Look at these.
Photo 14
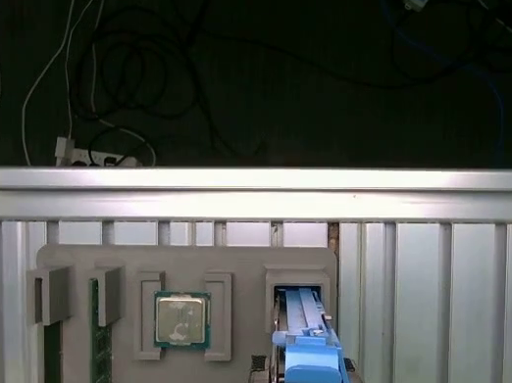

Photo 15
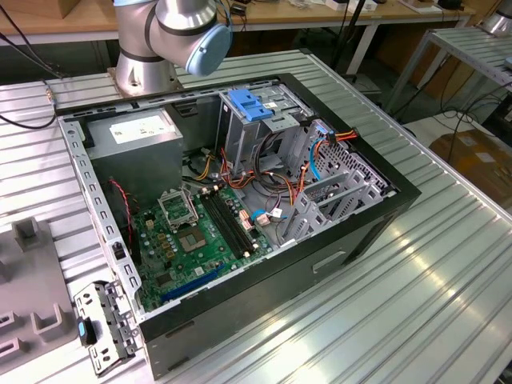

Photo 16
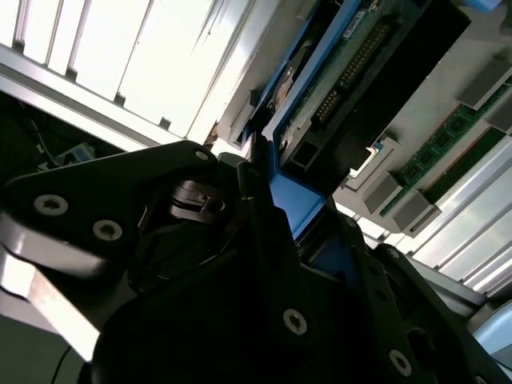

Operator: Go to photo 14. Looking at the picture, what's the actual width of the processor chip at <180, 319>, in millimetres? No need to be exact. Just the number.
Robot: 36
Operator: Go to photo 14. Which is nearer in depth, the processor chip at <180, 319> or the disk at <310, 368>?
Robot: disk
